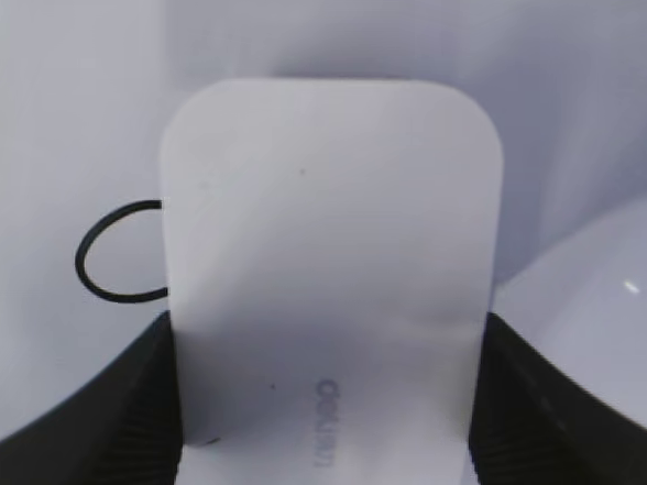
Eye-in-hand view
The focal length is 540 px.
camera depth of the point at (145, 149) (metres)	0.137
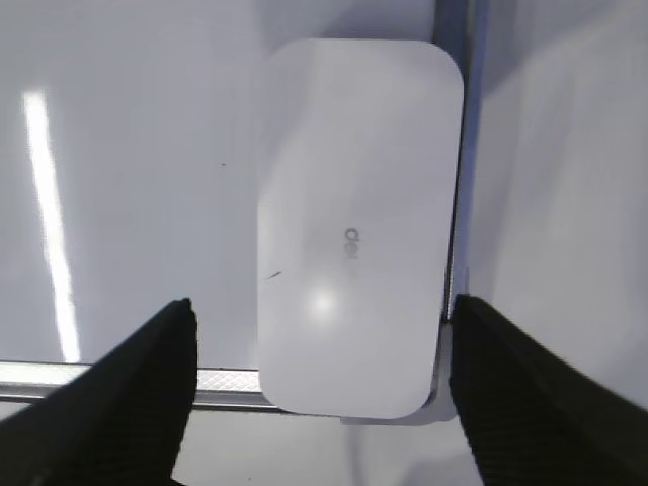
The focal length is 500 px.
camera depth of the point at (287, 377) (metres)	0.178
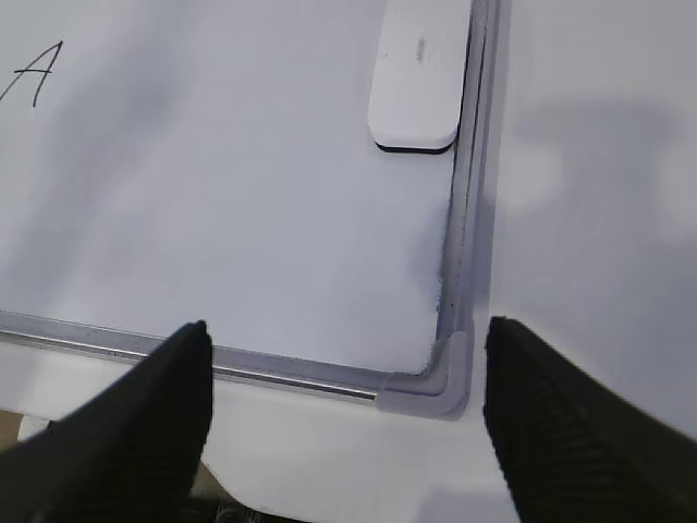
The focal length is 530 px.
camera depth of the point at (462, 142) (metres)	0.373
